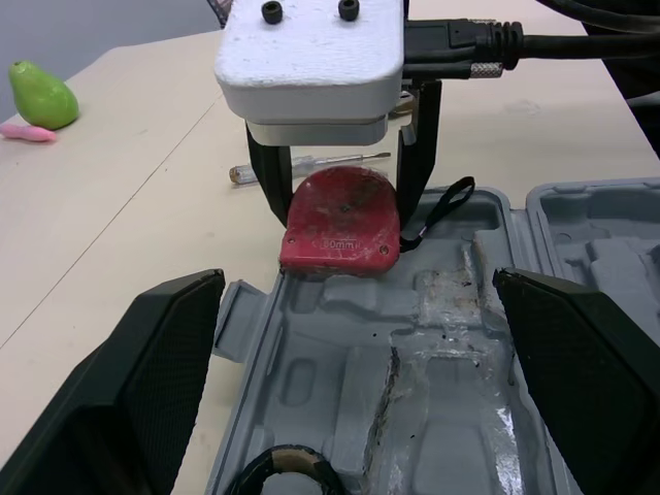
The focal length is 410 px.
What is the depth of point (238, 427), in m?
0.171
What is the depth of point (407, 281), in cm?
21.4
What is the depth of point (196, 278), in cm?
8.9
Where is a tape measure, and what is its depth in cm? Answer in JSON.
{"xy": [340, 227], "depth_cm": 19.9}
